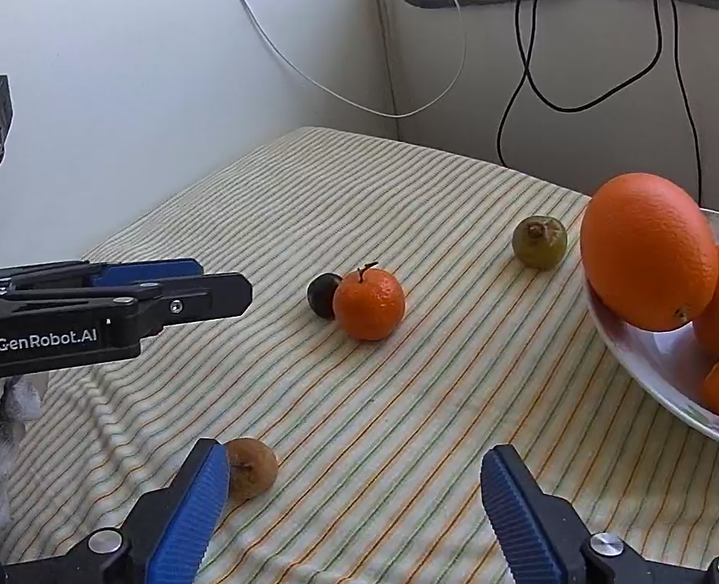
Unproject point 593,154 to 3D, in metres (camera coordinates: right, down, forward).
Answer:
(0.265, -0.161, 0.471)

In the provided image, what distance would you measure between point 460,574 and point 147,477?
0.479 feet

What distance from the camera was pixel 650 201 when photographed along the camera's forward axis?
163 mm

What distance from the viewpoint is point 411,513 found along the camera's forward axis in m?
0.164

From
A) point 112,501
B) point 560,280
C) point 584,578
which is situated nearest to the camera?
point 584,578

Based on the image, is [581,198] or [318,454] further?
[581,198]

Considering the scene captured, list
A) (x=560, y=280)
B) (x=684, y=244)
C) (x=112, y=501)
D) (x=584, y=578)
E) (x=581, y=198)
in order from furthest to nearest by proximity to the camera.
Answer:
(x=581, y=198) → (x=560, y=280) → (x=112, y=501) → (x=684, y=244) → (x=584, y=578)

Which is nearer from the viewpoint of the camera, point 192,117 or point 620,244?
point 620,244

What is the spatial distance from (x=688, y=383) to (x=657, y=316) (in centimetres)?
4.8

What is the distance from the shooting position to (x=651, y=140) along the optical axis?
412 mm

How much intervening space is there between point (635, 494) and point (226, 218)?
344 mm

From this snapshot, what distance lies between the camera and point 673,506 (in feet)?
0.466

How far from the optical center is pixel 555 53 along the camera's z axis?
0.430m

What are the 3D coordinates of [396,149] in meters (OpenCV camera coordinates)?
(0.034, -0.133, 0.421)

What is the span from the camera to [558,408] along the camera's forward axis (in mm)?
193

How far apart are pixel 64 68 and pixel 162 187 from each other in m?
0.163

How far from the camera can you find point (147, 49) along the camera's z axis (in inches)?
14.40

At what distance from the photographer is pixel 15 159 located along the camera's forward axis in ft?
1.017

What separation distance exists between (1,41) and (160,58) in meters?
0.159

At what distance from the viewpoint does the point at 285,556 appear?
0.514 ft

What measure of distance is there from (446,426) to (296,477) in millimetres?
69

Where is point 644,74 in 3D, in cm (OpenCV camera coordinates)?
(26.9, -21.3, 35.1)

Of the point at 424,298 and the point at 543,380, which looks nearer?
the point at 543,380
